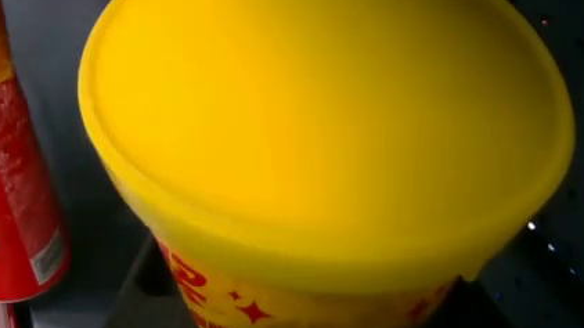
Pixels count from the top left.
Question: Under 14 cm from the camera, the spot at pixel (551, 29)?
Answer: no

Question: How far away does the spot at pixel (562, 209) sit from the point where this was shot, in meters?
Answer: Somewhere near 0.275 m.

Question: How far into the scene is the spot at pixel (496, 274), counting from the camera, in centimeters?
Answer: Roughly 30.7 cm.

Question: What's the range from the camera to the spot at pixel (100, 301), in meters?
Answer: Roughly 0.263 m from the viewpoint.

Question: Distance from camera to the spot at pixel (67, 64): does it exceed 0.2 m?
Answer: yes

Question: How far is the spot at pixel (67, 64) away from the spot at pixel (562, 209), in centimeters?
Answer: About 39.9 cm.

